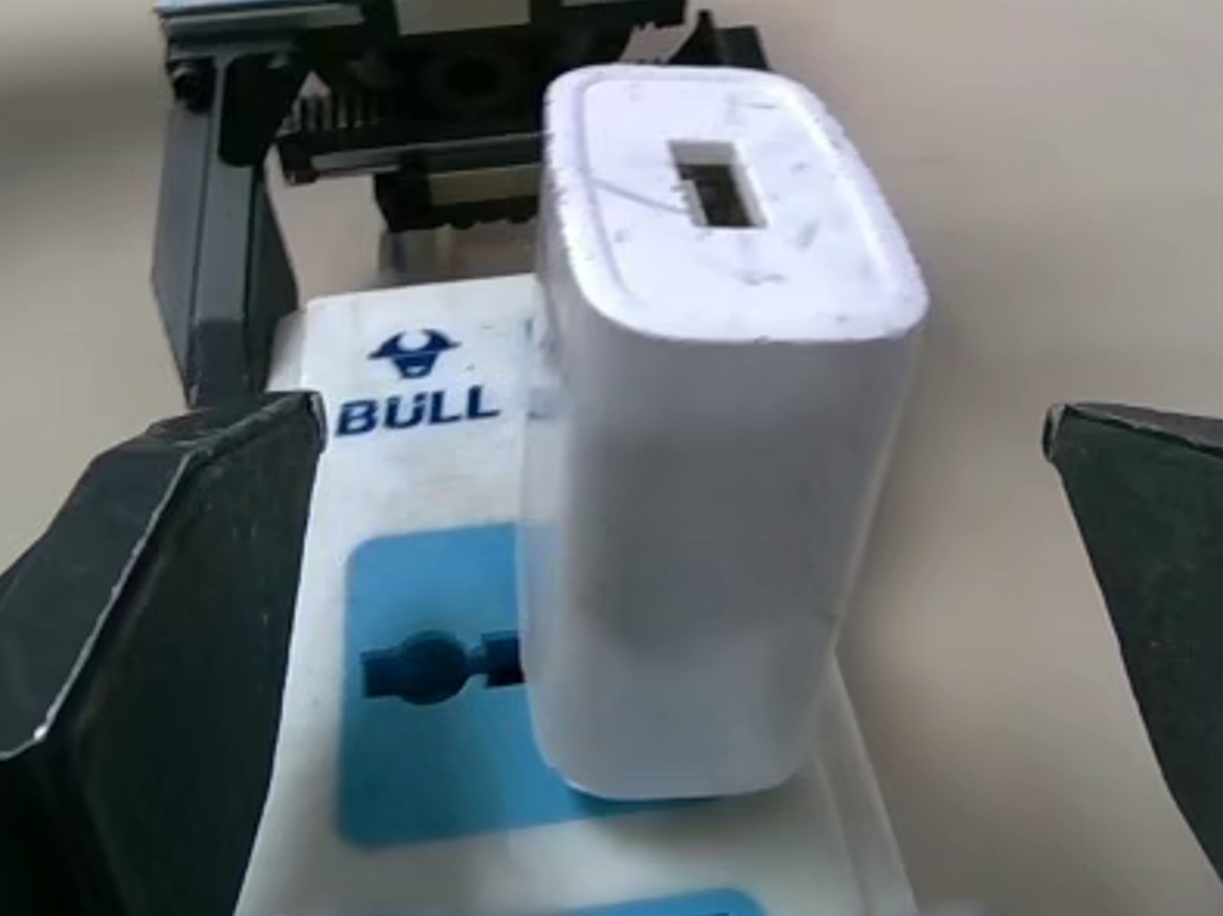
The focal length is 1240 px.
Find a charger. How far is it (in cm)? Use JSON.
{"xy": [712, 380], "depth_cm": 7.7}
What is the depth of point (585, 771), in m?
0.099
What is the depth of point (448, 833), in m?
0.099
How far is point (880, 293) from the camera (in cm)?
8.0
